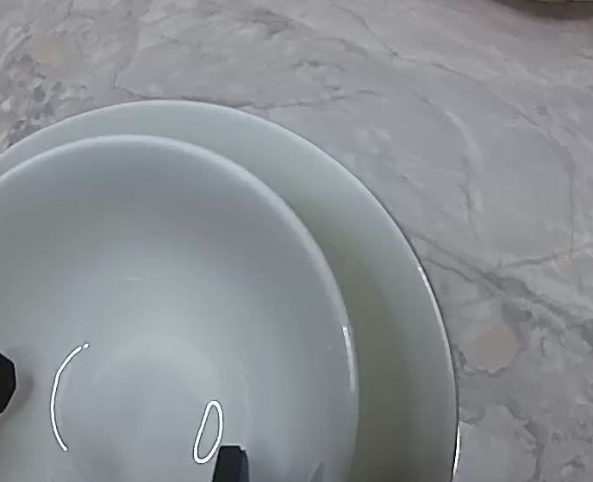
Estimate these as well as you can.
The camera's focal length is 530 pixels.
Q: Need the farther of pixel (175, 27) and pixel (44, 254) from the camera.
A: pixel (175, 27)
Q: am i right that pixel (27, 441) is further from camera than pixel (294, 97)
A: no
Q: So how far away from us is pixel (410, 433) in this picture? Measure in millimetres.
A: 111 mm
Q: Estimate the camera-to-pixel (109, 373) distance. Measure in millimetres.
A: 145 mm
